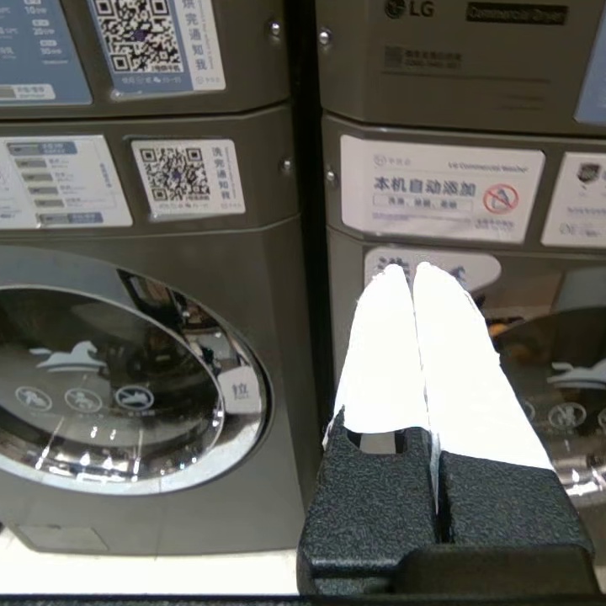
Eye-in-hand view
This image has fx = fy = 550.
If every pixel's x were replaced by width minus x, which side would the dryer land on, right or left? right
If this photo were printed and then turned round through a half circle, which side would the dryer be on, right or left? right
